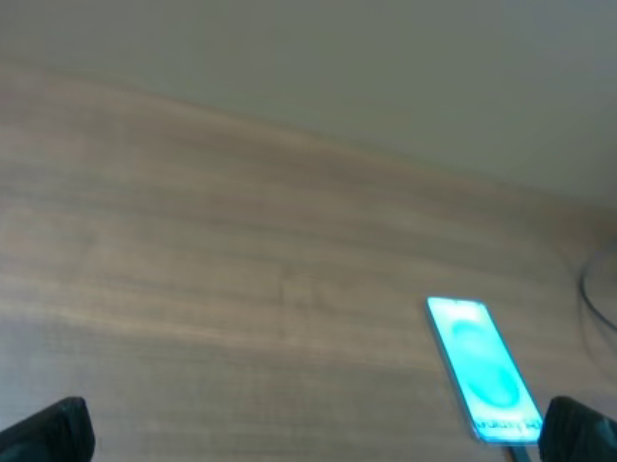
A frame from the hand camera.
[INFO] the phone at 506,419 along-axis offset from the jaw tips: 203 millimeters.
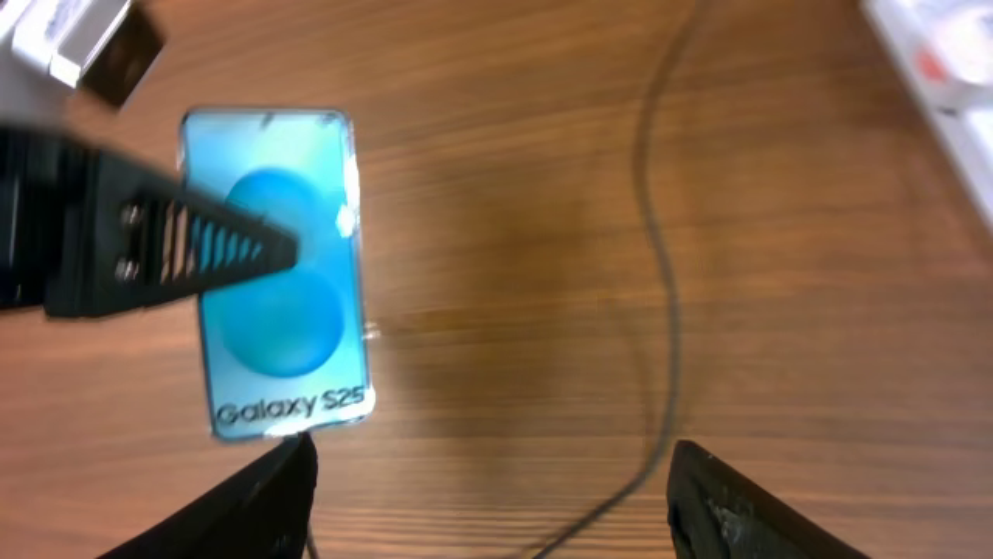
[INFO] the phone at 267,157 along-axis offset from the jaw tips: 149 millimeters.
